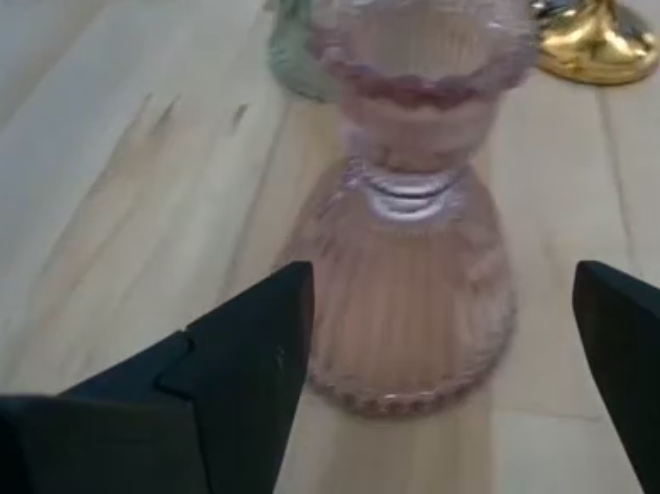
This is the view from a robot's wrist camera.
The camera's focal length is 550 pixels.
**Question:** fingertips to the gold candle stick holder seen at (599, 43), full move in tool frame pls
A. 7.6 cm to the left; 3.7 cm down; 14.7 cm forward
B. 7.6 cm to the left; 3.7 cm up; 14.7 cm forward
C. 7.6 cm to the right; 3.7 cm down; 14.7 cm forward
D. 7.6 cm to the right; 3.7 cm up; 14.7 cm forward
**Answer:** D

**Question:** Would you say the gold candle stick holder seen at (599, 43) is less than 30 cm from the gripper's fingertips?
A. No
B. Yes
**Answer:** B

